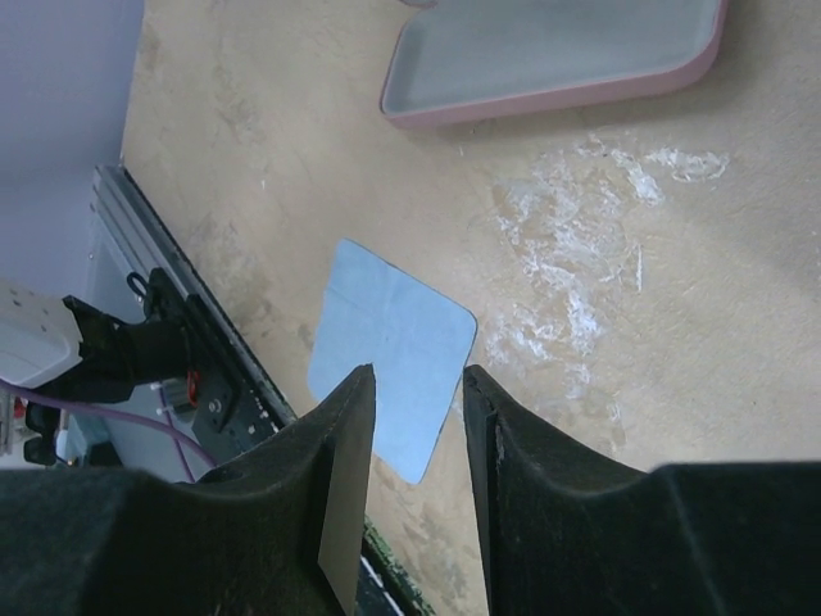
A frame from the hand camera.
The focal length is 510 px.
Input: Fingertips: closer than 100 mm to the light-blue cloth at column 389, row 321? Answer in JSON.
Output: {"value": false}
